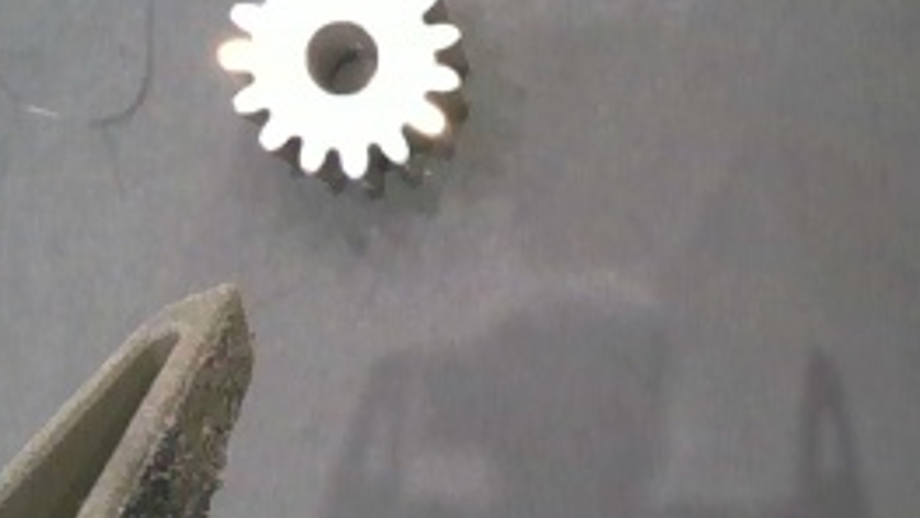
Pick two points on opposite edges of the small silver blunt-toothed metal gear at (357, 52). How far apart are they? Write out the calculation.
Real span ≈ 4.5 cm
Opposite edges: (252, 114), (436, 6)
Span in pixels = √((436 − 252)² + (114 − 6)²) = 213 px
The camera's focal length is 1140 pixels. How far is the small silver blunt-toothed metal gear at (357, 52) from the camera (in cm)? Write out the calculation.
Distance from the camera = focal length × real span ÷ span in pixels = 1140 × 4.5 ÷ 213 = 24.1 cm
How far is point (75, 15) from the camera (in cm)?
26.6
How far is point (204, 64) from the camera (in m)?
0.268
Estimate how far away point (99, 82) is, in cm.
26.7
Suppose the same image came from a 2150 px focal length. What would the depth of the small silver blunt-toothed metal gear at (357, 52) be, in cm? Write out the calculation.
Distance from the camera = focal length × real span ÷ span in pixels = 2150 × 4.5 ÷ 213 = 45.4 cm
